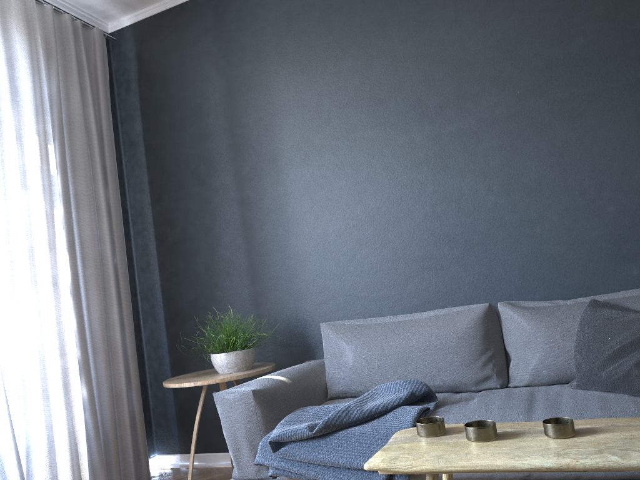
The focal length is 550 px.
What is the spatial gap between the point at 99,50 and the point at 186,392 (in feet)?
7.19

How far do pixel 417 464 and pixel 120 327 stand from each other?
7.93 ft

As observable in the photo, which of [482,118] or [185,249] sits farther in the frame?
[185,249]

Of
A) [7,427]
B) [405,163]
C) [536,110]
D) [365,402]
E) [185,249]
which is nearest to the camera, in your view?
[365,402]

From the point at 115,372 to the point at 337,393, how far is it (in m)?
1.32

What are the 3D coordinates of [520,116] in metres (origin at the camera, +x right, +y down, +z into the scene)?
(1.00, -0.66, 2.76)

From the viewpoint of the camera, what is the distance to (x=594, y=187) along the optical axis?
8.59 feet

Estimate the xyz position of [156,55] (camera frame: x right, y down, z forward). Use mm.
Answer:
(-1084, -1279, 3675)

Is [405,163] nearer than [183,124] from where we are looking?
Yes

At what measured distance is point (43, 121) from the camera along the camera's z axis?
116 inches

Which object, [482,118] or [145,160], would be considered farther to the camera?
[145,160]

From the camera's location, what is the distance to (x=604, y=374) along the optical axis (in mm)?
2016

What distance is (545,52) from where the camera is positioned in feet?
8.93

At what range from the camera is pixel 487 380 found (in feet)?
8.05

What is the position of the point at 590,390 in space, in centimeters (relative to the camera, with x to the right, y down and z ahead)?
(103, 54, 212)

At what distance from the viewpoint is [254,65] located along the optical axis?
3374 millimetres

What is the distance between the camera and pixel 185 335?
3.51 metres

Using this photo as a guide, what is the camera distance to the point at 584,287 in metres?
2.62

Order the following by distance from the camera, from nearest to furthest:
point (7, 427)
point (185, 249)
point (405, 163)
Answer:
1. point (7, 427)
2. point (405, 163)
3. point (185, 249)

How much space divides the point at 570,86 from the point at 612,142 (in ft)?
1.10

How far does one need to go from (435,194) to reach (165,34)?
6.92 feet

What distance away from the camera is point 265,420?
2.30m

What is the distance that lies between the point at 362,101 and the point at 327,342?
1.34 m
